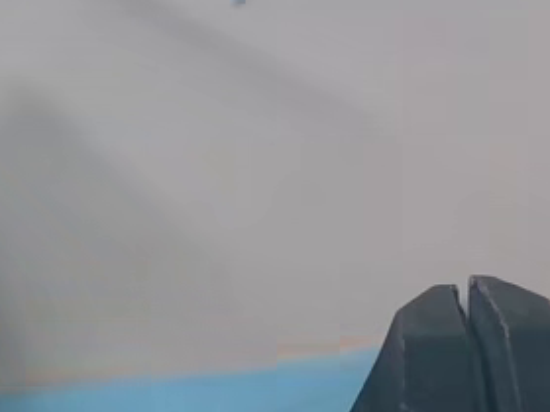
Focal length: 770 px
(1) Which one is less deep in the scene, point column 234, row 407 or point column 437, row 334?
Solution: point column 437, row 334
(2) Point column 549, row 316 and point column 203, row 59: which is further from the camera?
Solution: point column 203, row 59
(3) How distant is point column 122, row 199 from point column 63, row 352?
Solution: about 31 millimetres
